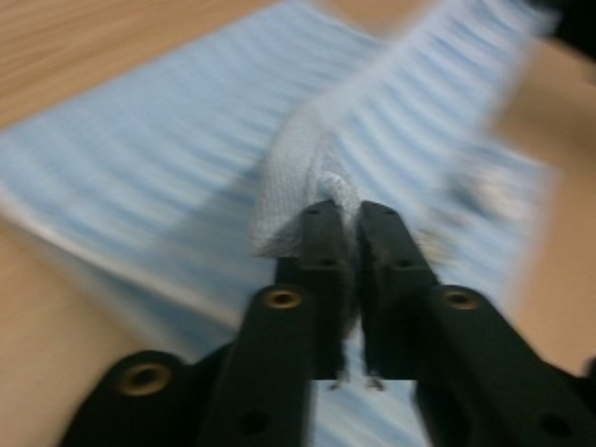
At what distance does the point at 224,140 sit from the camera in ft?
0.756

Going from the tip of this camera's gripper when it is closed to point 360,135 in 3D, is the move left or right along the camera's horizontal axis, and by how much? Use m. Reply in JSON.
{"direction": "right", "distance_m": 0.027}

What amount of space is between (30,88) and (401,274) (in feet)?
0.763

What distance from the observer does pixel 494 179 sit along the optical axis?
263 millimetres

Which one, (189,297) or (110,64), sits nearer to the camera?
(189,297)

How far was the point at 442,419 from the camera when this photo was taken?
0.224 ft

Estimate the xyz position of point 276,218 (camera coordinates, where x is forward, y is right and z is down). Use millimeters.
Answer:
(132, -7, -2)

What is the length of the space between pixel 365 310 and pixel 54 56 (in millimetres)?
246

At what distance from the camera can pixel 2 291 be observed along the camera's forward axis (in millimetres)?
162

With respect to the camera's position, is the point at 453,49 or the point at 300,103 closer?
the point at 300,103

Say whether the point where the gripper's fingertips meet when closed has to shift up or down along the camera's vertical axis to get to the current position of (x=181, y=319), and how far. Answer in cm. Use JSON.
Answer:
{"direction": "down", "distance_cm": 3.3}

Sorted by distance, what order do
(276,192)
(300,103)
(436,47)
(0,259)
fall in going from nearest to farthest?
(276,192) → (0,259) → (300,103) → (436,47)

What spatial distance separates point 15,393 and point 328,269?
5.26 inches

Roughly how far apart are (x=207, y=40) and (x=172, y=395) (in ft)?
0.889

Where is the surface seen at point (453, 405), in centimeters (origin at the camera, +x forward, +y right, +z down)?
(6.5, 2.5, 3.0)

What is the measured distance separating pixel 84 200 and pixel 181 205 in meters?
0.044

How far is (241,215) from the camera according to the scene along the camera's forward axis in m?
0.205

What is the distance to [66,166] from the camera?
199 mm

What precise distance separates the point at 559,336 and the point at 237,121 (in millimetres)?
214

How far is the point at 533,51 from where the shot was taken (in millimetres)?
383

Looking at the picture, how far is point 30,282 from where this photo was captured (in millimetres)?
166

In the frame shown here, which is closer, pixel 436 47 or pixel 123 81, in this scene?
pixel 123 81

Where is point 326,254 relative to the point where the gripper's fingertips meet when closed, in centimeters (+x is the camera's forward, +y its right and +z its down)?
(-2.7, -0.7, -0.1)

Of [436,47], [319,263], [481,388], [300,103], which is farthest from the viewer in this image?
[436,47]

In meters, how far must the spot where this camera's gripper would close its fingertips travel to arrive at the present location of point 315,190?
0.028

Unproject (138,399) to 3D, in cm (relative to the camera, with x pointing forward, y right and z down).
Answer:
(5.6, -2.2, 2.4)

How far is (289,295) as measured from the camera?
76 mm
